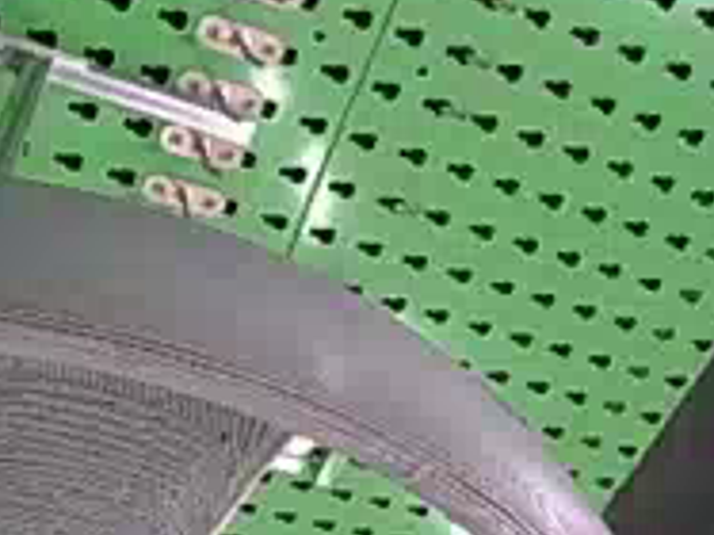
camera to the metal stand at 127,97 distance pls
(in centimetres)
Looks like 67.4 cm.
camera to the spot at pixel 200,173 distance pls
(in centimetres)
Looks like 74.3 cm.
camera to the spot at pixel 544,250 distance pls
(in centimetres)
Looks like 87.2 cm.
